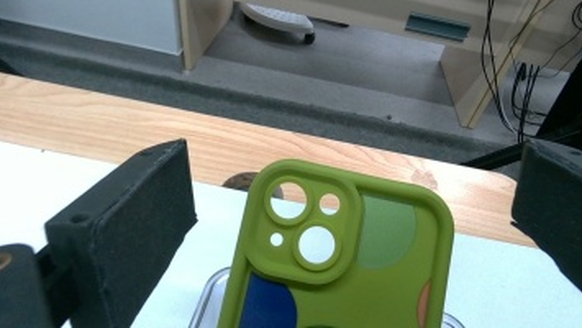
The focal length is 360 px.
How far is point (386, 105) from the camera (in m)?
1.517
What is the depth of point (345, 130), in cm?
135.5
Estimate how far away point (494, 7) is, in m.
1.162
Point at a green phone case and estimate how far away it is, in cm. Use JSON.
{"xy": [336, 263], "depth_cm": 12.9}
